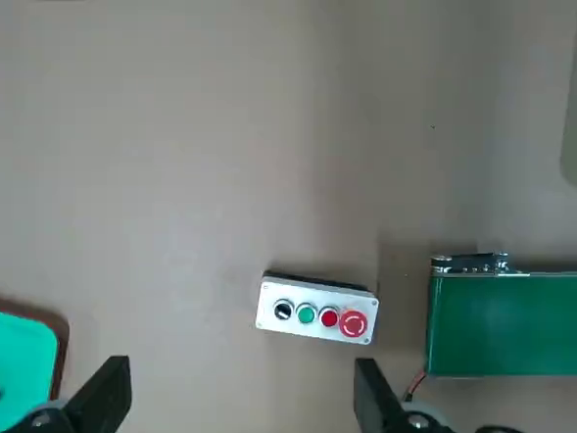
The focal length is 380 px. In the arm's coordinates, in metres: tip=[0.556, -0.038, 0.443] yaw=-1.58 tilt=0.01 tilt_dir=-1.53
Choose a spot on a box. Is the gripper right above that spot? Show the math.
Box: at (315, 313)
Where the gripper would land: (262, 237)
Gap right in the picture ≈ 0.077 m
Gap up in the picture ≈ -0.101 m
Picture right, in the arm's axes = (cos(yaw), sin(yaw)) = (cos(-1.58), sin(-1.58)) = (-0.009, -1.000)
Picture up, in the arm's axes = (-sin(yaw), cos(yaw)) = (1.000, -0.009)
Move = gap right × picture right + gap up × picture up = 0.077 × (-0.009, -1.000) + (-0.101) × (1.000, -0.009) = (-0.102, -0.076) m
Target = tip + move = (0.556, -0.038) + (-0.102, -0.076) = (0.454, -0.114) m
Distance to move = √((-0.102)² + (-0.076)²) = 0.127 m
Lined up (within 0.02 m)? 0.127 ≥ 0.02, so no
